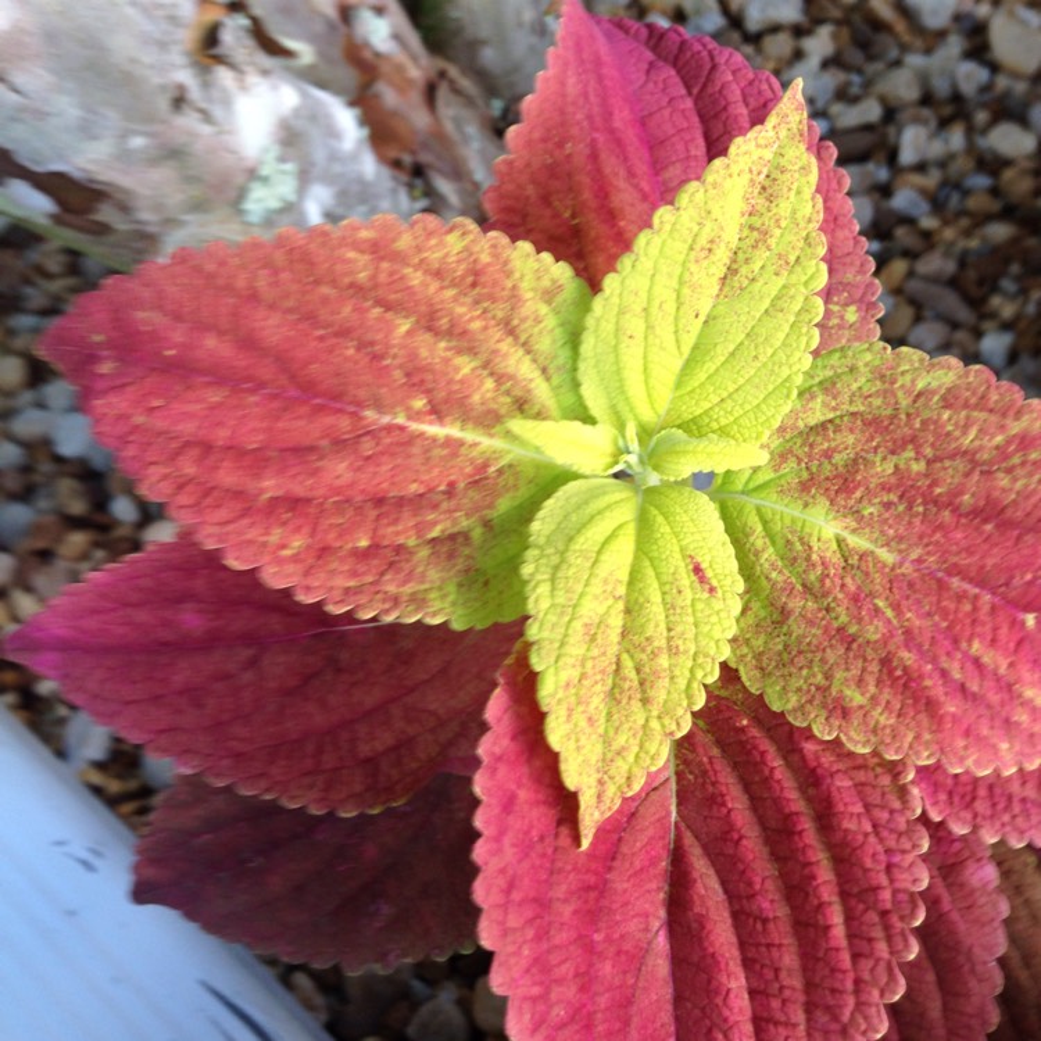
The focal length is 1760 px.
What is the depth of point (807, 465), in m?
0.288
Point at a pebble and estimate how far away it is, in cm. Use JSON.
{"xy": [938, 300], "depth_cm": 51.2}
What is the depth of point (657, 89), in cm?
32.2
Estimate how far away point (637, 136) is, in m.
0.318
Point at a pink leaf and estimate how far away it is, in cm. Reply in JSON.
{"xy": [340, 404], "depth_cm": 26.9}
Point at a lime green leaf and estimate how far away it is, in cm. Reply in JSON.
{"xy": [625, 628], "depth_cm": 27.1}
